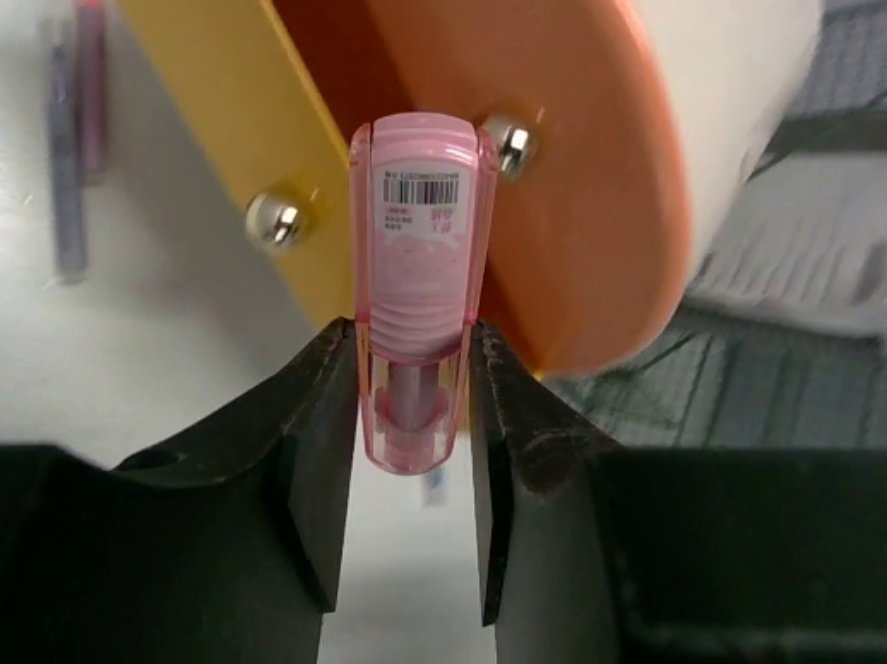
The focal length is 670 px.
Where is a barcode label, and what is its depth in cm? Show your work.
Pixel: (422, 197)
Endpoints: (375, 201), (466, 201)
Size in pixels = 466 − 375 = 91 px
True size ≈ 1.7 cm
Distance = focal length × true size ÷ size in pixels = 670 × 1.7 ÷ 91 = 12.5 cm
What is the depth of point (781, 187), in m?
0.448
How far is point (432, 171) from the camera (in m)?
0.119
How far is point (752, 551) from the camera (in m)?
0.031
